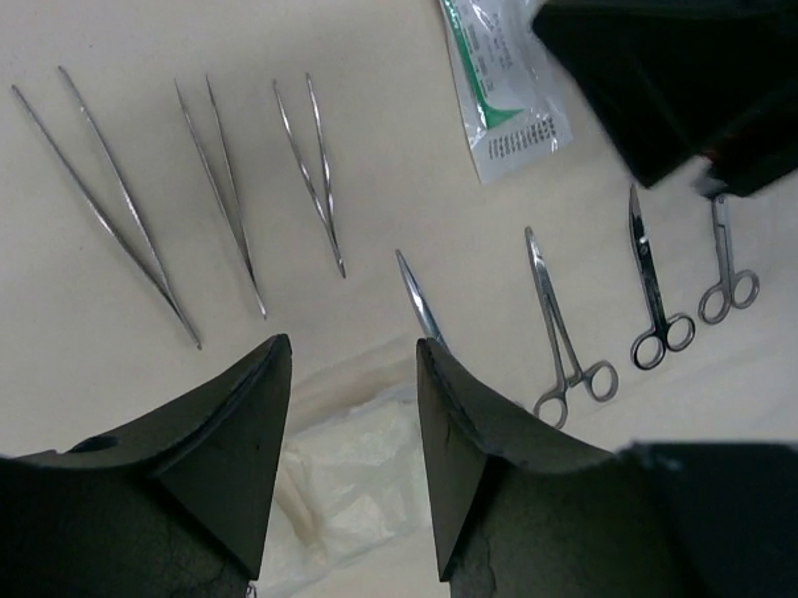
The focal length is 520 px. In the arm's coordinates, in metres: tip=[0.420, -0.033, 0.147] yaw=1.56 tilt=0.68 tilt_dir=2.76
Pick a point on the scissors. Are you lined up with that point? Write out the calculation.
Scissors: at (550, 306)
Going straight down, the gripper lands at: (296, 259)
Gap right in the image ≈ 0.157 m
Gap up in the image ≈ -0.038 m
Image right, in the arm's axes = (cos(yaw), sin(yaw)) = (cos(1.56), sin(1.56)) = (0.011, 1.000)
Image up, in the arm's axes = (-sin(yaw), cos(yaw)) = (-1.000, 0.011)
Move = gap right × image right + gap up × image up = 0.157 × (0.011, 1.000) + (-0.038) × (-1.000, 0.011) = (0.040, 0.157) m
New position = tip + move = (0.420, -0.033) + (0.040, 0.157) = (0.460, 0.124) m
Length of the move = √(0.040² + 0.157²) = 0.162 m
Lined up (within 0.02 m)? 0.162 ≥ 0.02, so no
